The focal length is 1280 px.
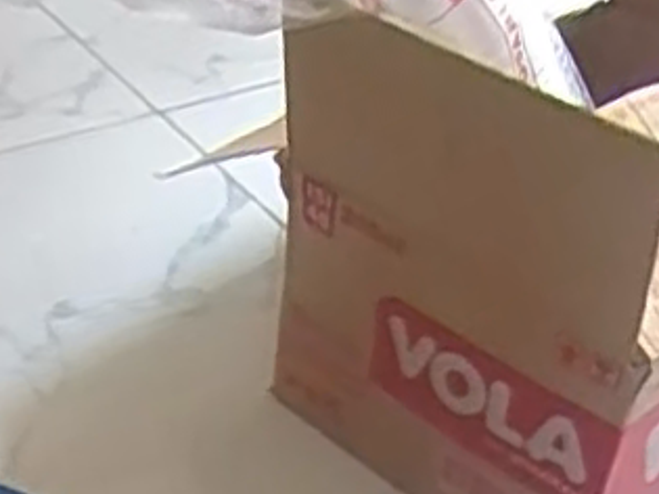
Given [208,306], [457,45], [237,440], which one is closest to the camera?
[457,45]

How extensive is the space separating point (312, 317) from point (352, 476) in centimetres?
9.7

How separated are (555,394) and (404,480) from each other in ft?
0.507

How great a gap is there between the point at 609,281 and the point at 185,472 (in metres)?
0.308

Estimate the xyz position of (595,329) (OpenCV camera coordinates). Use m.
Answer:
(0.124, 0.039, 0.601)

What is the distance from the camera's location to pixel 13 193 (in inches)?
37.84

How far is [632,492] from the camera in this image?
2.246ft

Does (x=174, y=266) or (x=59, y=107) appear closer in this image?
(x=174, y=266)

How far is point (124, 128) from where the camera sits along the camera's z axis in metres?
1.038

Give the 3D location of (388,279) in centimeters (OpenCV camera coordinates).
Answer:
(3.2, 1.8, 70.5)

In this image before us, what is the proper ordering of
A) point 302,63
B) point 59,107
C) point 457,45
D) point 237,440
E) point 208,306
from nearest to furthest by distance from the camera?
1. point 457,45
2. point 302,63
3. point 237,440
4. point 208,306
5. point 59,107

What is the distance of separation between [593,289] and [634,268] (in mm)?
32

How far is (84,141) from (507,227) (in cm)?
49.3

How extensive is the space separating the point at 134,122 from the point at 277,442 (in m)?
0.367

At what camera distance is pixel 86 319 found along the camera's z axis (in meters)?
0.867

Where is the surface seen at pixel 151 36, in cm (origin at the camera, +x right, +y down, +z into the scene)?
(-15.8, -18.7, 113.5)

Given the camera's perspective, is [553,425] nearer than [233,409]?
Yes

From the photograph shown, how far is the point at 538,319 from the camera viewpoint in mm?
638

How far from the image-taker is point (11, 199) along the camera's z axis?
0.953 m

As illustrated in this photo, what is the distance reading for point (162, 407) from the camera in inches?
31.59

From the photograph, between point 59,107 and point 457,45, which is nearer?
point 457,45

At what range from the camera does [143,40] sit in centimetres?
115.2

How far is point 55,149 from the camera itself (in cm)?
101.4
